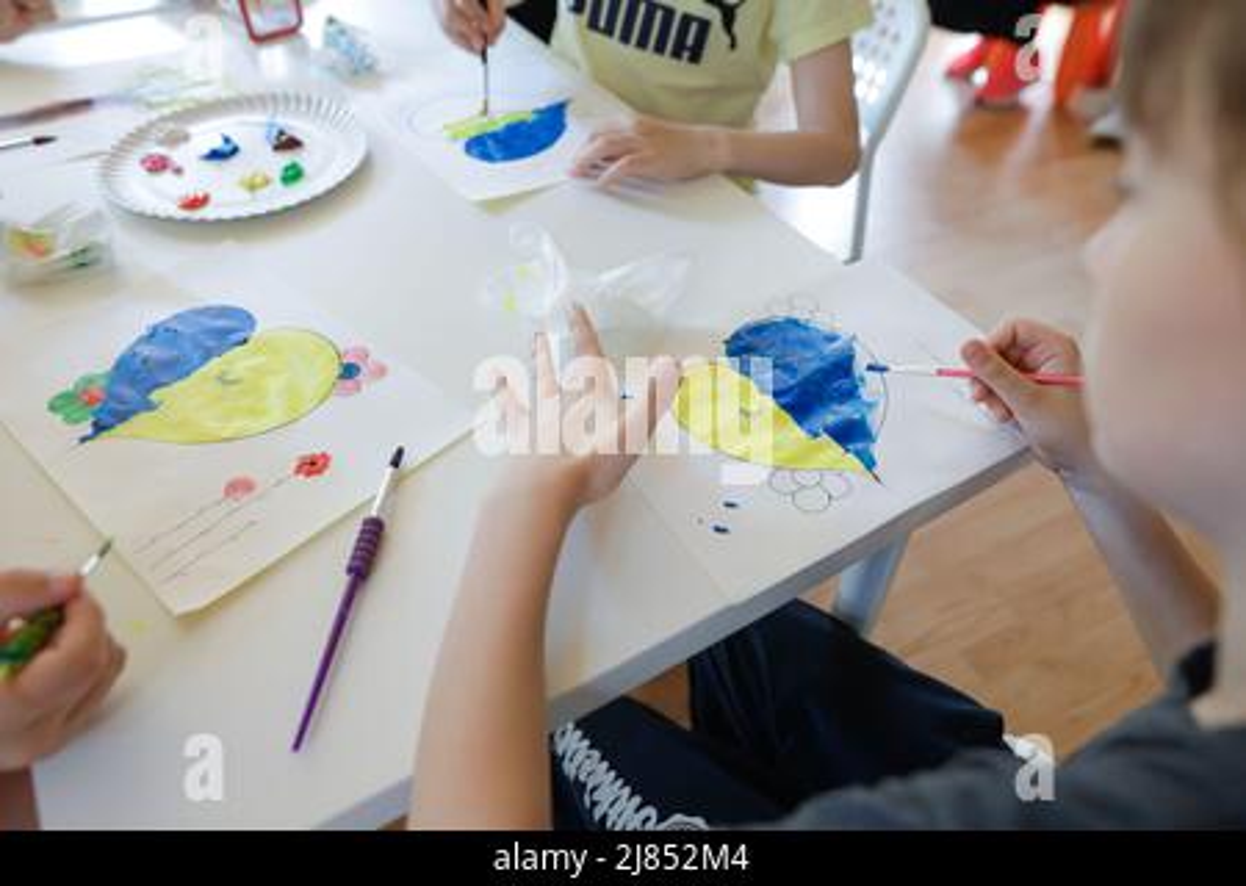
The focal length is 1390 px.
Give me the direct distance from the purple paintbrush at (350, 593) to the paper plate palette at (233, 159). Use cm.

I get 42.1 centimetres.

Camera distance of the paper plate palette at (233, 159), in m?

Looks like 0.989 metres.

